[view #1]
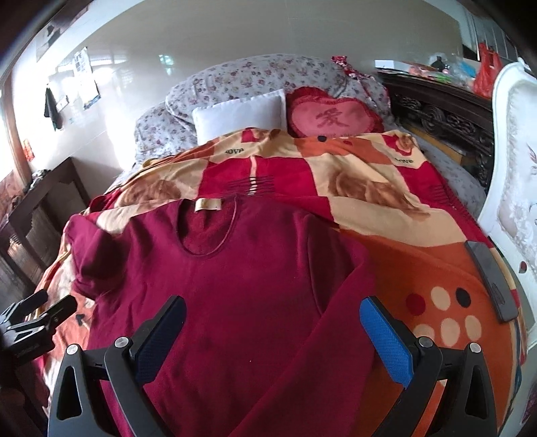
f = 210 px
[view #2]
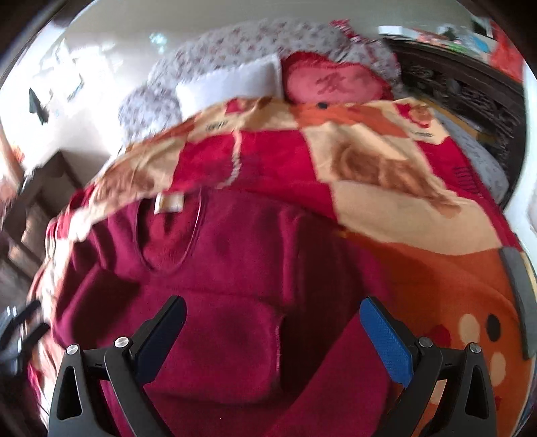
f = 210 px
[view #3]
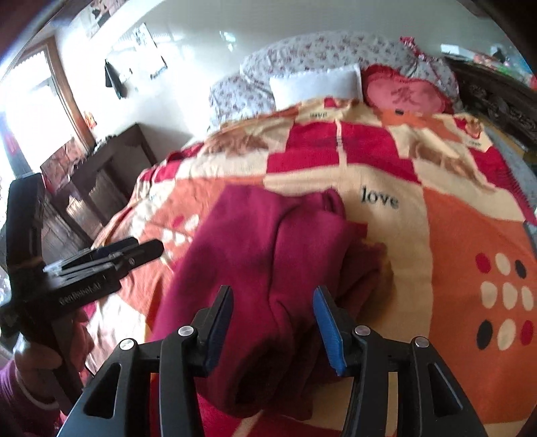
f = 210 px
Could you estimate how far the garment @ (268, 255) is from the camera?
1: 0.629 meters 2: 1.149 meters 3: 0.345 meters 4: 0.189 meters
4

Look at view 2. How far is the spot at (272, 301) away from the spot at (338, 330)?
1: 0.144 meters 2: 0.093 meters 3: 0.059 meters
3

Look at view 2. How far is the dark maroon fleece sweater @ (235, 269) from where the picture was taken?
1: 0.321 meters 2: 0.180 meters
2

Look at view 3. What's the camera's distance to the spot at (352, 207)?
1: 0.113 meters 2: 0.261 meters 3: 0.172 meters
2

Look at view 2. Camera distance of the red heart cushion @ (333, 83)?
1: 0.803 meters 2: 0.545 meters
2

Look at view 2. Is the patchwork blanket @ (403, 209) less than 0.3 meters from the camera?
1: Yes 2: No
1

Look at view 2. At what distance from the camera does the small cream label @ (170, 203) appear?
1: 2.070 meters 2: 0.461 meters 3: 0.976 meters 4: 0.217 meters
4

